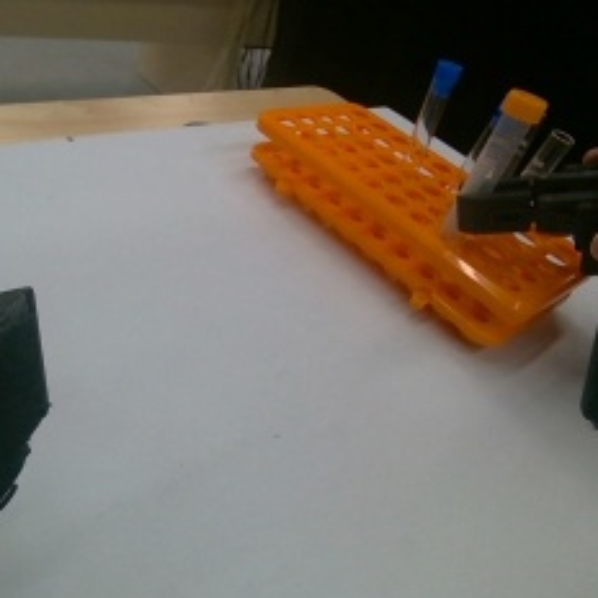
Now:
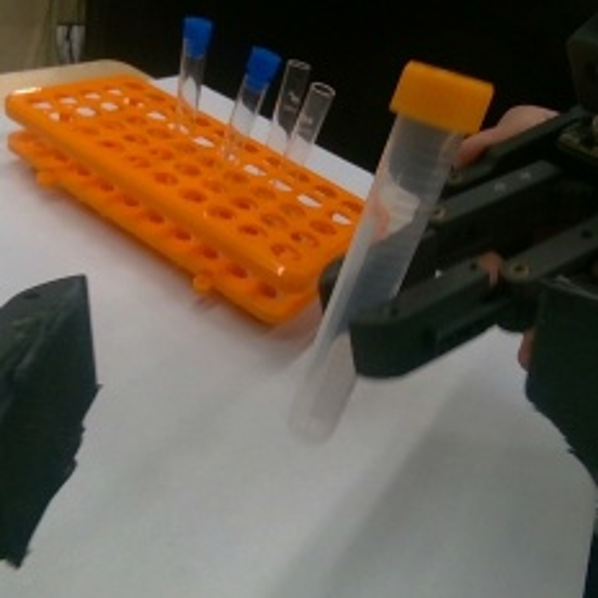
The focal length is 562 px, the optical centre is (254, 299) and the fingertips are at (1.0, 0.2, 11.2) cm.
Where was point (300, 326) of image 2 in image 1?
[507, 352]
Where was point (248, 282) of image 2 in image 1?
[462, 304]
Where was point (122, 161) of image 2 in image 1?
[358, 179]
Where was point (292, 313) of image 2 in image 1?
[501, 339]
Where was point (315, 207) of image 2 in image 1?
[530, 245]
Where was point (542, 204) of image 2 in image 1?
out of view
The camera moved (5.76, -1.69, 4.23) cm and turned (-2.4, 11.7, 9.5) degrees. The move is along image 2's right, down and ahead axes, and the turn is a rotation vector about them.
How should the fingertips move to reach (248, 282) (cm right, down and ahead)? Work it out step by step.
Same point in image 1: (462, 304)
Lens distortion: small
With the camera's turn undone = (462, 304) rotated by (2.4, -11.7, -9.5) degrees = (336, 257)
Disparity in x = 336 - 248 = 88 px
Pixels from centre = 336 - 254 = 82 px
Depth = (focal length * move right - pixels from centre * move ahead) / disparity = (562 * 5.76 - 82 * 4.23) / 88 = (3237.12 - 346.86) / 88 = 2890.26 / 88 = 32.8 cm
Right of the camera = (x - centre x) * depth / focal length = (248 - 254) * 32.8 / 562 = -0.4 cm
Down from the camera = (y - centre y) * depth / focal length = (282 - 299) * 32.8 / 562 = -1.0 cm
Offset = (right, down, depth) - fingertips = (-0.4, -1.0, 32.8) - (1.0, 0.2, 11.2) = (-1.4, -1.2, 21.6) cm
Between the fingers? no
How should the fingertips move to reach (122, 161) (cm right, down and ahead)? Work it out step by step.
Same point in image 1: (358, 179)
Lens distortion: small
With the camera's turn undone = (358, 179) rotated by (2.4, -11.7, -9.5) degrees = (220, 150)
Disparity in x = 220 - 122 = 98 px
Pixels from centre = 220 - 254 = -34 px
Depth = (focal length * move right - pixels from centre * move ahead) / disparity = (562 * 5.76 - (-34) * 4.23) / 98 = (3237.12 - (-143.82)) / 98 = 3380.94 / 98 = 34.5 cm
Right of the camera = (x - centre x) * depth / focal length = (122 - 254) * 34.5 / 562 = -8.1 cm
Down from the camera = (y - centre y) * depth / focal length = (161 - 299) * 34.5 / 562 = -8.5 cm
Offset = (right, down, depth) - fingertips = (-8.1, -8.5, 34.5) - (1.0, 0.2, 11.2) = (-9.1, -8.7, 23.3) cm
Between the fingers? no
